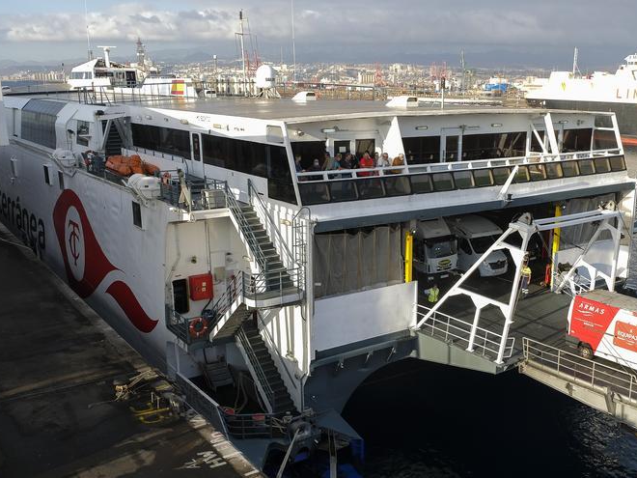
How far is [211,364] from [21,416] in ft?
19.1

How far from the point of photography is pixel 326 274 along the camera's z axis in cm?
1748

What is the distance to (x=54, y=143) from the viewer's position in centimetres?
3319

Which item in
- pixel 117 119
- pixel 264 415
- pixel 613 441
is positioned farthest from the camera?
pixel 117 119

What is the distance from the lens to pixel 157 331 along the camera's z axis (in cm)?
2087

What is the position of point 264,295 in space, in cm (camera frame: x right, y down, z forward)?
(-134, 143, 1616)

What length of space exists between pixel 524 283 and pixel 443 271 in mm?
2911

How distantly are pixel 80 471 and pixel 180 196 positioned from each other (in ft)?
26.3

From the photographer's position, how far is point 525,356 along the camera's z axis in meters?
16.6

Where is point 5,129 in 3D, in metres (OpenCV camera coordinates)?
(-5.59, -1.95, 11.75)

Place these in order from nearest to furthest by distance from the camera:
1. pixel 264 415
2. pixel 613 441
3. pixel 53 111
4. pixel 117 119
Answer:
pixel 264 415 → pixel 613 441 → pixel 117 119 → pixel 53 111

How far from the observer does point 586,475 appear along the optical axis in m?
19.1

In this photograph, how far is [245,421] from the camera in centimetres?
1787

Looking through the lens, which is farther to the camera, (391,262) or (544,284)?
(544,284)

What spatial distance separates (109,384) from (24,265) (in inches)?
519

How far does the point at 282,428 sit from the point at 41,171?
2176 centimetres

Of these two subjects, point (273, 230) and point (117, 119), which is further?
point (117, 119)

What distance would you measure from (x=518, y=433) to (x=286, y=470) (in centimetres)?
819

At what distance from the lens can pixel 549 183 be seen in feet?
66.6

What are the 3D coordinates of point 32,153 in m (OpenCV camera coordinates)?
(-14.70, -4.42, 33.75)

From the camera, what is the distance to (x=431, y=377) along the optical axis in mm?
24039

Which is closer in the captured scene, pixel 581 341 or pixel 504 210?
pixel 581 341

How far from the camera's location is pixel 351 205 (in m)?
17.1
